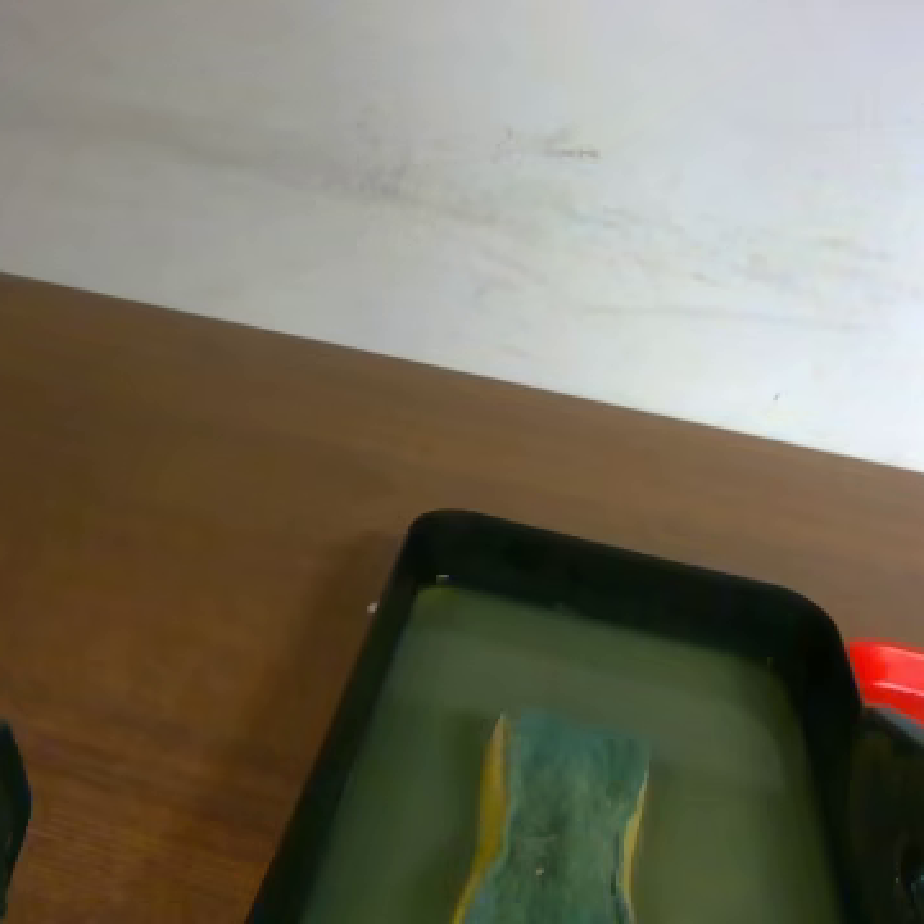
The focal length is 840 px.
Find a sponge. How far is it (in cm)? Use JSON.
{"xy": [568, 771], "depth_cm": 27.8}
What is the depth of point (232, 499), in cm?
44.0
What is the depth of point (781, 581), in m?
0.455
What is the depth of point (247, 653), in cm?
34.3
